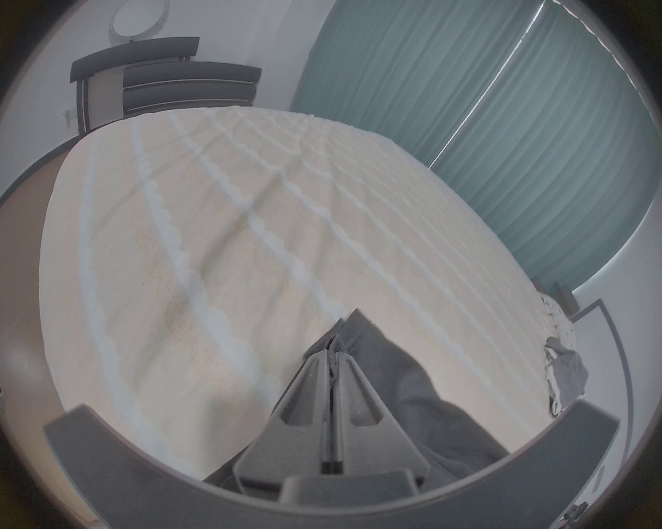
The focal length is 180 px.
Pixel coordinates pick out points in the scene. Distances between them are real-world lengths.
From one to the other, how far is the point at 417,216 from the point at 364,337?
11.61 inches

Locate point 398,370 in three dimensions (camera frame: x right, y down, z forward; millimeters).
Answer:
(54, 84, 124)

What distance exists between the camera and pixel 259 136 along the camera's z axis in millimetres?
275

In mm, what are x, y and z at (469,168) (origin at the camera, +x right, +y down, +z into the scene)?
(1037, -719, 1019)

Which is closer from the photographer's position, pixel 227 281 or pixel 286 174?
pixel 227 281

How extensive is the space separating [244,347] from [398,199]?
362mm

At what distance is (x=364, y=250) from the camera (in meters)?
0.200

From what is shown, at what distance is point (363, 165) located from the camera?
15.20 inches

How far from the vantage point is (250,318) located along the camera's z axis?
11.1cm

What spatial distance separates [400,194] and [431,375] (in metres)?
0.350

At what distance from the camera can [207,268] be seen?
4.46 inches

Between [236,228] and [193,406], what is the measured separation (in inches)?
5.24

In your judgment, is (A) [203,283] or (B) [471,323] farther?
(B) [471,323]

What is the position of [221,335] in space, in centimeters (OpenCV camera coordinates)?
(-6.7, 4.4, 9.6)

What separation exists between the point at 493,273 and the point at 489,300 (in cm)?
17.5

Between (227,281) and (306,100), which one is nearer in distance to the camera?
(227,281)

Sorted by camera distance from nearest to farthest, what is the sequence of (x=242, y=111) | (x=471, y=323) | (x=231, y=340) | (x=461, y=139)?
(x=231, y=340) < (x=471, y=323) < (x=242, y=111) < (x=461, y=139)

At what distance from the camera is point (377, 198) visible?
0.297 meters

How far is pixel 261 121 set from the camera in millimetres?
324

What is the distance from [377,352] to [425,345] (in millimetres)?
68

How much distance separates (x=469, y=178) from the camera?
106.0 centimetres

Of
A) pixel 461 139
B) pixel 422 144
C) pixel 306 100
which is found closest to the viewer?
pixel 461 139

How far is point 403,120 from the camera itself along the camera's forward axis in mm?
1121
